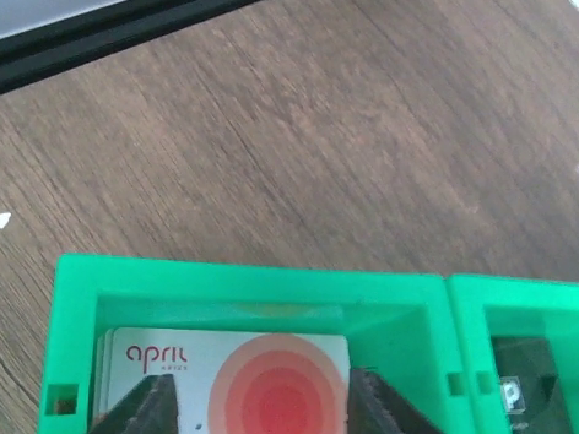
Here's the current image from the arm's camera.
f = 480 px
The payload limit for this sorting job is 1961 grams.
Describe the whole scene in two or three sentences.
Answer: Two bright green open containers sit side by side on a brown wood-grain surface, seen from above. The left one holds a white card marked "april" with red and pink circles, and the right one holds a dark object. Blurry dark gripper fingers show at the bottom, and a dark rail crosses the top left corner.
how much further back is the black frame rail at (108, 27) compared to the green tray at (231, 280)
[inches]
Answer: 6.2 inches
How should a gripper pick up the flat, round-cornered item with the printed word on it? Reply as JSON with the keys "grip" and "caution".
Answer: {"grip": "Close gently on opposite edges and lift straight up", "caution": "Avoid scraping the printed face or knocking the container walls"}
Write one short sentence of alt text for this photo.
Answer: A white card printed with red circles lies in a green bin on a wood-grain surface.
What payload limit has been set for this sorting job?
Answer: The payload limit is 1961 grams.
